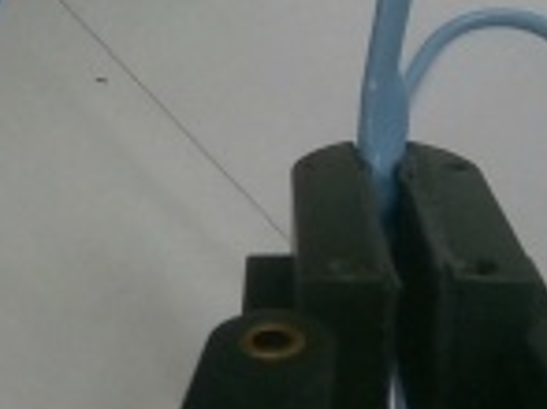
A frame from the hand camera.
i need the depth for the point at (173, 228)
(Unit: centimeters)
20.7 centimeters
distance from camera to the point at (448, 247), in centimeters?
8.0 centimeters
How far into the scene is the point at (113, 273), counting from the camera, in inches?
8.0 inches
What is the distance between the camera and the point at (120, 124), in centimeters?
22.1 centimeters
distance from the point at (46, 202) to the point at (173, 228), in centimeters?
3.5 centimeters
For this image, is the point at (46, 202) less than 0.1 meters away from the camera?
no
